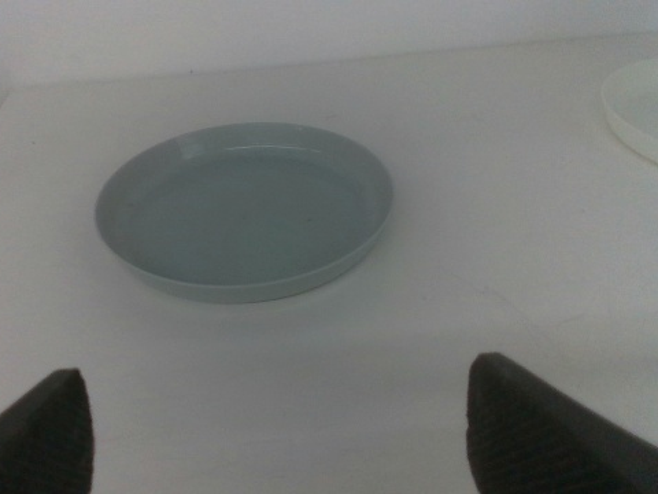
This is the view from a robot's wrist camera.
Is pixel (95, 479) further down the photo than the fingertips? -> Yes.
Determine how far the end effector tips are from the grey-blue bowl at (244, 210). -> Something like 0.292 m.
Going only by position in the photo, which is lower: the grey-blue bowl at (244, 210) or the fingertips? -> In the photo, the fingertips appear lower than the grey-blue bowl at (244, 210).
